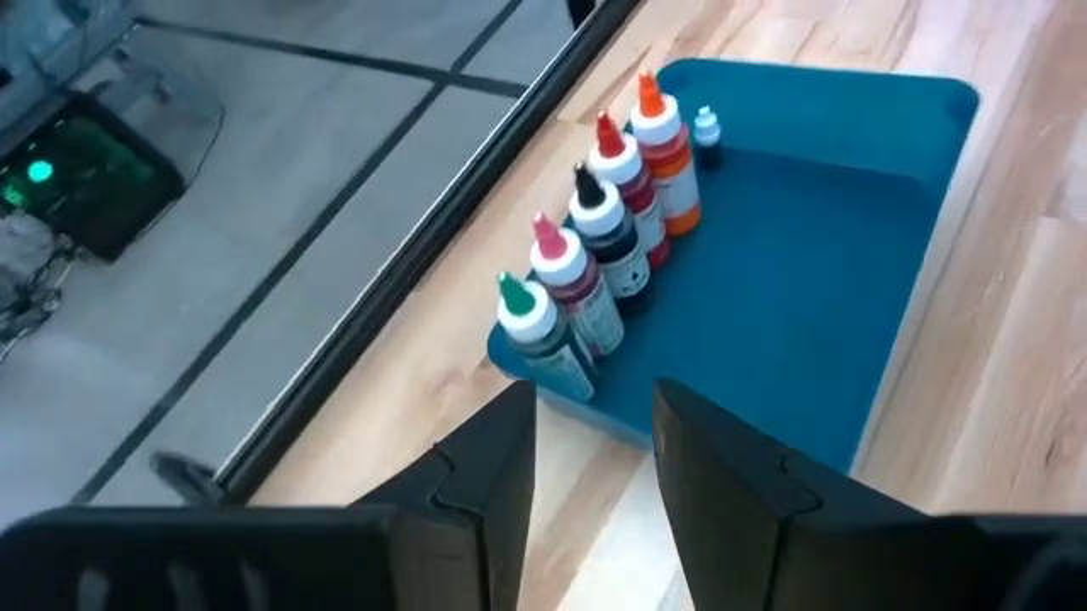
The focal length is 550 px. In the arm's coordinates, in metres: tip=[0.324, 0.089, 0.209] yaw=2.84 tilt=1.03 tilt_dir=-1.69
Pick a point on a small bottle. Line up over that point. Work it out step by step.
Small bottle: pixel (564, 263)
Spot straight below the gripper: (689, 597)
Gap right in the picture ≈ -0.032 m
Gap up in the picture ≈ 0.138 m
Picture right, in the arm's axes = (cos(yaw), sin(yaw)) = (cos(2.84), sin(2.84)) = (-0.955, 0.297)
Picture up, in the arm's axes = (-sin(yaw), cos(yaw)) = (-0.297, -0.955)
Move = gap right × picture right + gap up × picture up = -0.032 × (-0.955, 0.297) + 0.138 × (-0.297, -0.955) = (-0.010, -0.141) m
New position = tip + move = (0.324, 0.089) + (-0.010, -0.141) = (0.314, -0.052) m
Distance to move = √((-0.010)² + (-0.141)²) = 0.141 m
Lined up before moving (within 0.02 m)? 0.141 ≥ 0.02, so no
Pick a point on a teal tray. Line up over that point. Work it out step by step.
Teal tray: pixel (783, 285)
Spot straight below the gripper: (689, 597)
Gap right in the picture ≈ 0.085 m
Gap up in the picture ≈ 0.168 m
Picture right, in the arm's axes = (cos(yaw), sin(yaw)) = (cos(2.84), sin(2.84)) = (-0.955, 0.297)
Picture up, in the arm's axes = (-sin(yaw), cos(yaw)) = (-0.297, -0.955)
Move = gap right × picture right + gap up × picture up = 0.085 × (-0.955, 0.297) + 0.168 × (-0.297, -0.955) = (-0.131, -0.135) m
New position = tip + move = (0.324, 0.089) + (-0.131, -0.135) = (0.193, -0.046) m
Distance to move = √((-0.131)² + (-0.135)²) = 0.188 m
Lined up before moving (within 0.02 m)? 0.188 ≥ 0.02, so no
